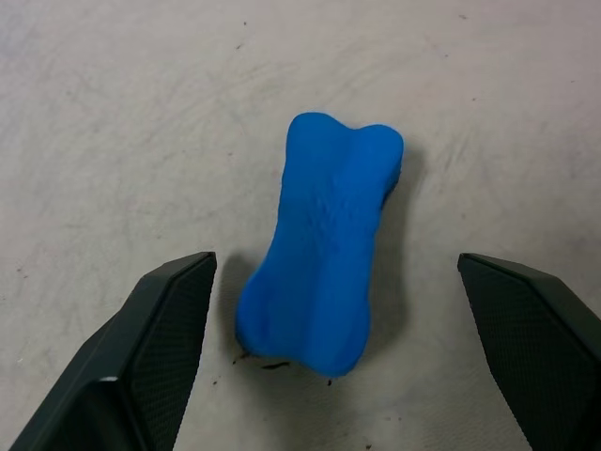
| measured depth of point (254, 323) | 8.9 cm |
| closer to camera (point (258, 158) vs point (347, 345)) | Point (347, 345) |
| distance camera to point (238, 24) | 14.9 cm |
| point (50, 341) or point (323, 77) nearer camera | Point (50, 341) |
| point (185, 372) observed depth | 7.6 cm |
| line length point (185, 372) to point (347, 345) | 3.5 cm |
